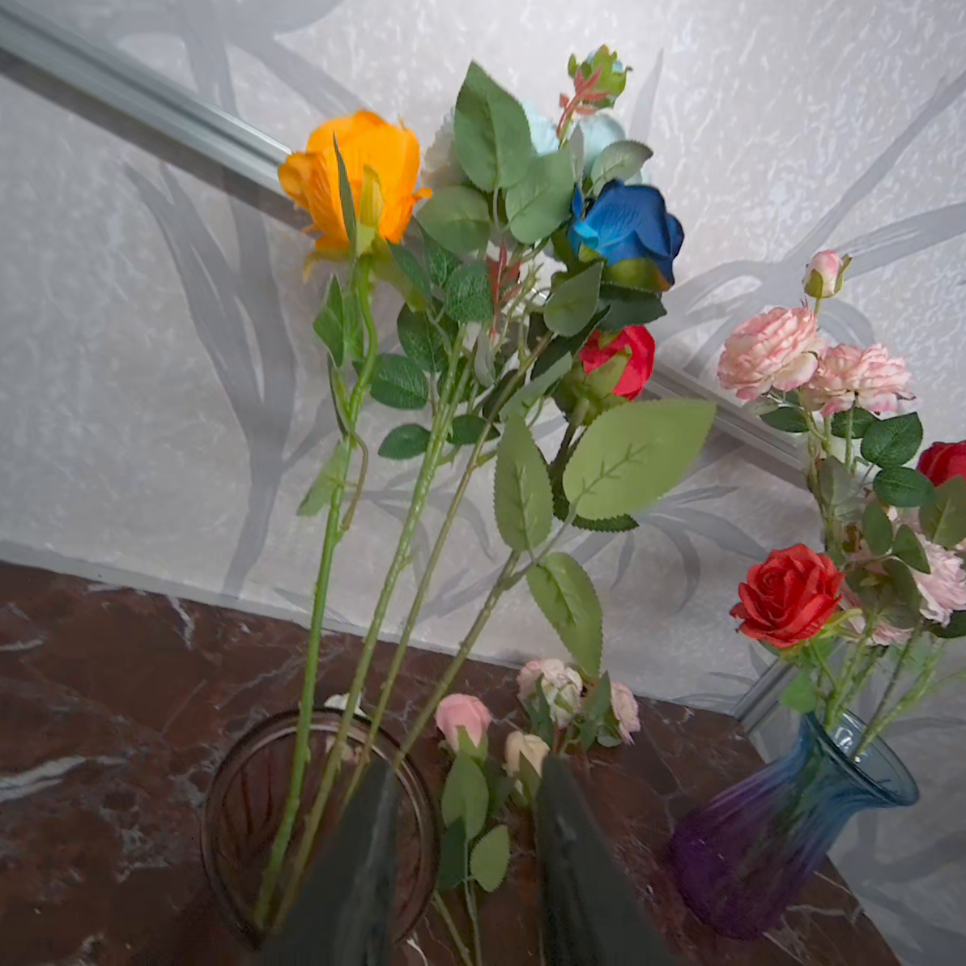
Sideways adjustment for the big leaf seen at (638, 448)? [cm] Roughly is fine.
8 to the right
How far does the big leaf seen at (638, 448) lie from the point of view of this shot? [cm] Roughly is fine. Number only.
24
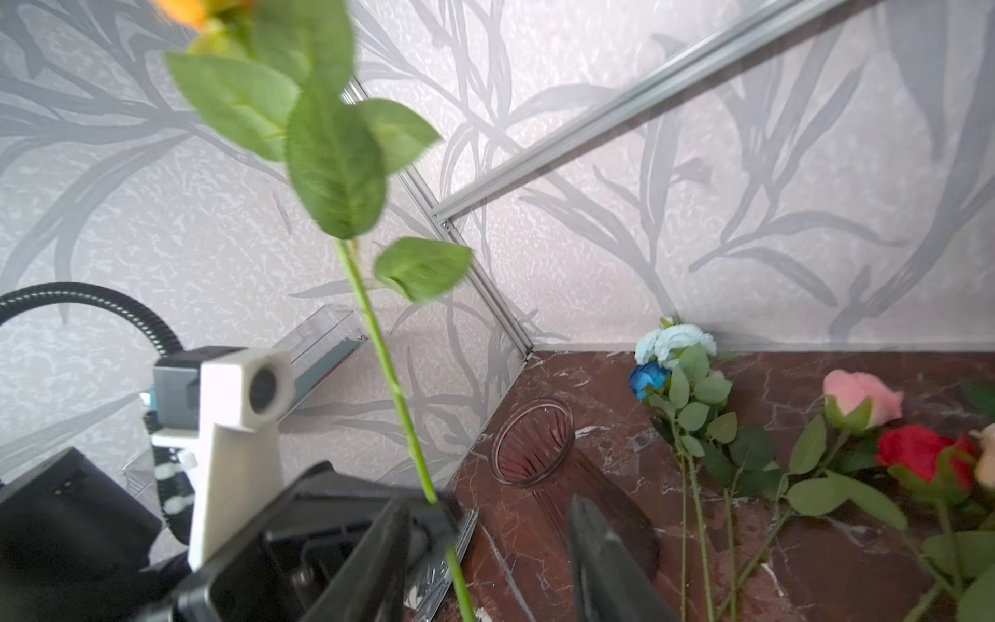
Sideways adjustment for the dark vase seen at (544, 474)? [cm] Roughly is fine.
6 to the right
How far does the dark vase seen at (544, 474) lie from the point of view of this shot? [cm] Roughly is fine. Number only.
31
